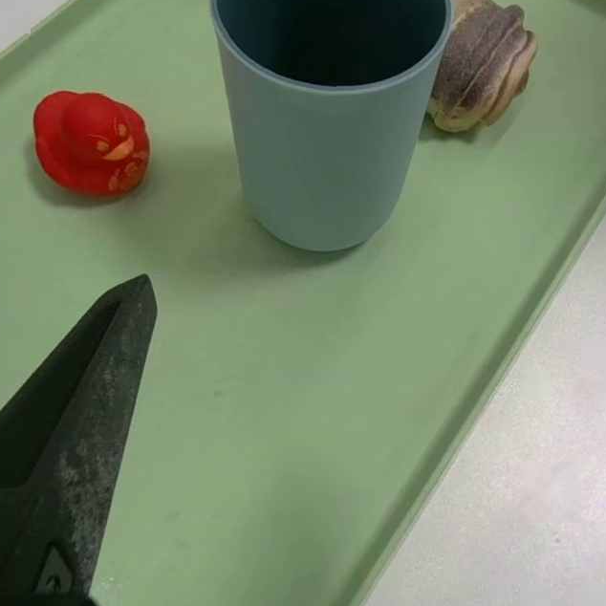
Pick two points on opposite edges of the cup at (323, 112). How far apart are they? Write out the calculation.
Real size ≈ 6.1 cm
Endpoints: (229, 112), (423, 112)
Size in the image = 423 - 229 = 194 px
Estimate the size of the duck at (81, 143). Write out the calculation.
Real size ≈ 4.7 cm
Endpoints: (34, 140), (149, 148)
Size in the image = √((149 - 34)² + (148 - 140)²) = 115 px
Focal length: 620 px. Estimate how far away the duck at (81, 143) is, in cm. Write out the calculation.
Distance = focal length × real size / size in the image = 620 × 4.7 / 115 = 25.3 cm
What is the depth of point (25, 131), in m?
0.282
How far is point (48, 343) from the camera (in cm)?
24.3
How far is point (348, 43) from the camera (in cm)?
22.7
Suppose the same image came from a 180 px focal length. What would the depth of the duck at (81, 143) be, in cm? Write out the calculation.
Distance = focal length × real size / size in the image = 180 × 4.7 / 115 = 7.4 cm
